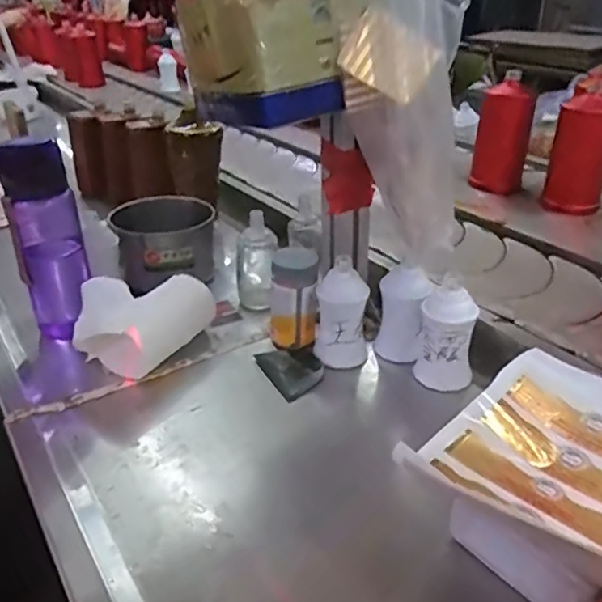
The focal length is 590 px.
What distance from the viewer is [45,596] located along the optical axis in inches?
37.07

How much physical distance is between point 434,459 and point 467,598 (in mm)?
98

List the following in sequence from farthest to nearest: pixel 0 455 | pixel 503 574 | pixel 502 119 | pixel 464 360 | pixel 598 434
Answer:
pixel 0 455 > pixel 502 119 > pixel 464 360 > pixel 598 434 > pixel 503 574

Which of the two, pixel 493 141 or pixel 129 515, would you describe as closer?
pixel 129 515

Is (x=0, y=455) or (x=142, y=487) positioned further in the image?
(x=0, y=455)

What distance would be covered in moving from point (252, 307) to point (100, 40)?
1956 mm

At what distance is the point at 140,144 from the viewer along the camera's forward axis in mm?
1021

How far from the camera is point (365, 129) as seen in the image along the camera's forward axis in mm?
561

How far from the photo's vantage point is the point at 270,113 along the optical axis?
49.4 centimetres

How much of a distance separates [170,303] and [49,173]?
18.4 centimetres

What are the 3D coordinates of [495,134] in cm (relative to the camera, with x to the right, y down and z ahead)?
(31.7, -27.1, 96.2)

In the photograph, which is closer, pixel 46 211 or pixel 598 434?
pixel 598 434

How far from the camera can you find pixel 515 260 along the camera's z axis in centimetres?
80.8

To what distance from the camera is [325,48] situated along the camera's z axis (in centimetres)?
50.2

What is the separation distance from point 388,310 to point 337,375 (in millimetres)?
91

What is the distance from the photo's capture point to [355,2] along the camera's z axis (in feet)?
1.64

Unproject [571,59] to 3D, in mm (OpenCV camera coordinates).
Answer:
(1158, -1033, 2523)

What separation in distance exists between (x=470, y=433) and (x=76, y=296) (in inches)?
18.27

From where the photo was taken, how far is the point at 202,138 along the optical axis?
94.0 centimetres

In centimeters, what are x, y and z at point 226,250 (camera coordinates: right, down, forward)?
(-13.1, -8.9, 103.5)

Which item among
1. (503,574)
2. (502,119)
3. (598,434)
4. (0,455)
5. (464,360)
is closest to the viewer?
(503,574)

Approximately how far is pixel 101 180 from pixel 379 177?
73.8cm

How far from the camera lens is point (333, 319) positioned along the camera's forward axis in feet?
2.06
